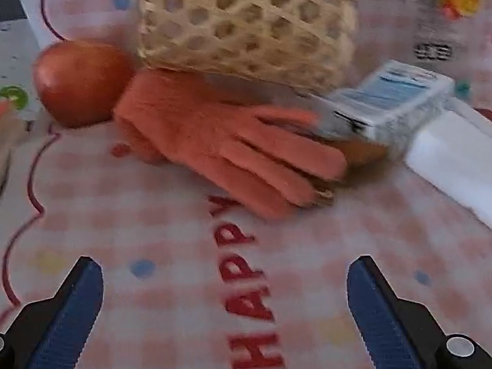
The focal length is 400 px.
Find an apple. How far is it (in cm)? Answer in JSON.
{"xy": [83, 82], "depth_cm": 28.1}
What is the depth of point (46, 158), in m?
0.267
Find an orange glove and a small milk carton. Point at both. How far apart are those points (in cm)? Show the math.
Orange glove: at (232, 144), depth ~ 23.2 cm
Small milk carton: at (392, 105), depth ~ 26.3 cm
Gap across the image ~ 11.7 cm
Depth gap = 26.3 - 23.2 = 3.1 cm
Straight-line distance = sqrt(gap across the image**2 + depth gap**2) = sqrt(11.7**2 + 3.1**2) = 12.1 cm
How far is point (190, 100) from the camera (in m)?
0.263
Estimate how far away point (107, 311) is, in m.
0.180
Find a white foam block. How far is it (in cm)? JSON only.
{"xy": [476, 177], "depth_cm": 21.7}
